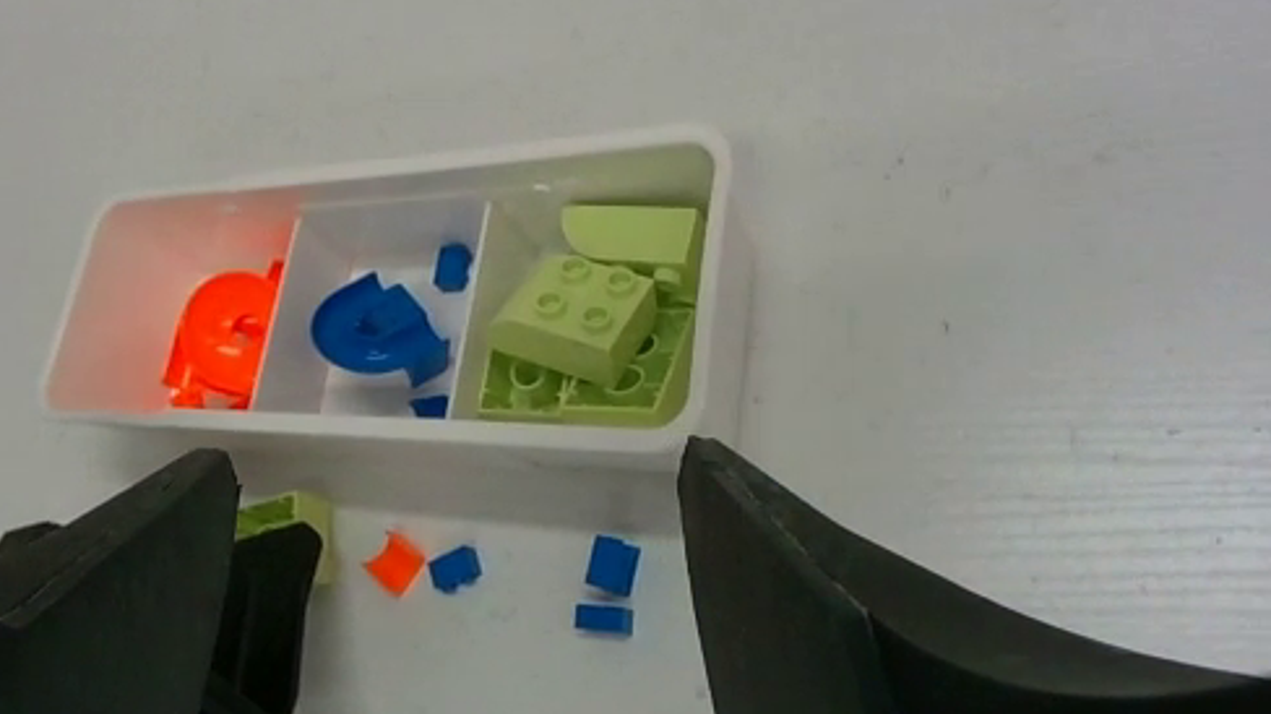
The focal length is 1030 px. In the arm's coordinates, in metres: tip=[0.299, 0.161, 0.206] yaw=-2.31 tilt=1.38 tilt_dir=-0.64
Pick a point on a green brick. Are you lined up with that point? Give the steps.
Green brick: at (582, 314)
Spot straight below the gripper: (798, 658)
Error right in the image: about -0.035 m
Error up in the image: about 0.094 m
Image right, in the arm's axes = (cos(yaw), sin(yaw)) = (cos(-2.31), sin(-2.31)) = (-0.674, -0.739)
Image up, in the arm's axes = (-sin(yaw), cos(yaw)) = (0.739, -0.674)
Move = error right * image right + error up * image up = -0.035 * (-0.674, -0.739) + 0.094 * (0.739, -0.674) = (0.093, -0.037) m
Goal = tip + move = (0.299, 0.161) + (0.093, -0.037) = (0.392, 0.124) m
Length of the move = sqrt(0.093^2 + (-0.037)^2) = 0.100 m
Lined up (within 0.02 m)? 0.100 >= 0.02, so no
